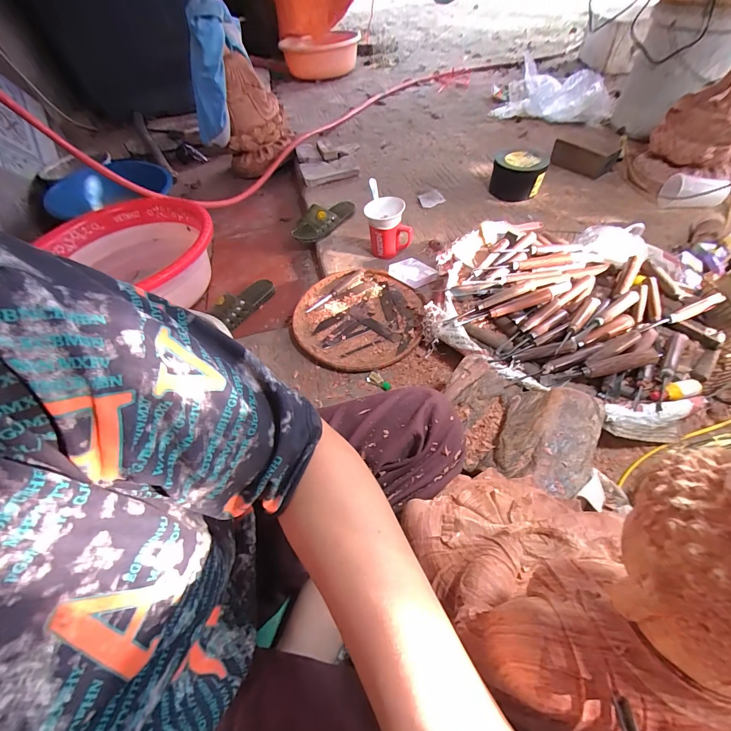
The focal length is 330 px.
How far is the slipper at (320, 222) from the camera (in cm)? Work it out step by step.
Opposite edges: (298, 241), (348, 201)
True size across the view ≈ 19.6 cm
Size in the image = √((348 - 298)² + (241 - 201)²) = 64 px
Distance = focal length · true size / size in the image = 330 · 19.6 / 64 = 101.1 cm
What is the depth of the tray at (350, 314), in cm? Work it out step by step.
Opposite edges: (291, 320), (423, 320)
True size across the view ≈ 30.1 cm
Size in the image = 423 - 291 = 132 px
Distance = focal length · true size / size in the image = 330 · 30.1 / 132 = 75.2 cm
